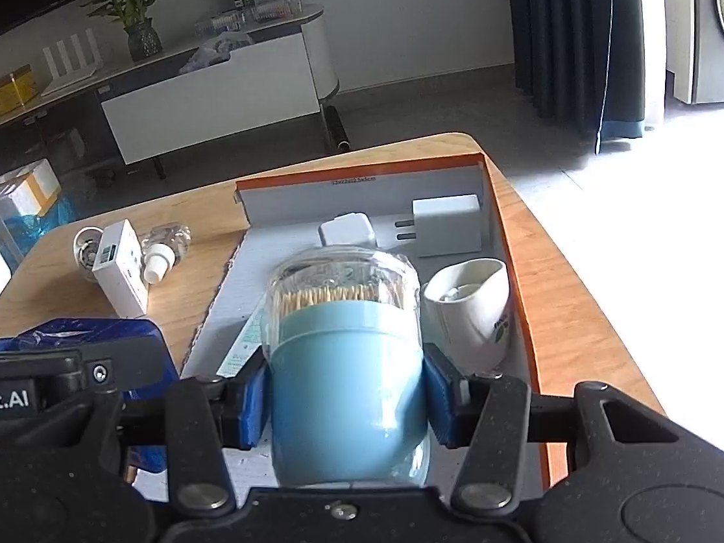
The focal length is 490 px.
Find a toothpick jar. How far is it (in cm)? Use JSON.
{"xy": [344, 357], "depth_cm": 10.7}
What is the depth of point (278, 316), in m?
0.12
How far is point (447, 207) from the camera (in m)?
0.34
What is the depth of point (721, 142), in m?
1.12
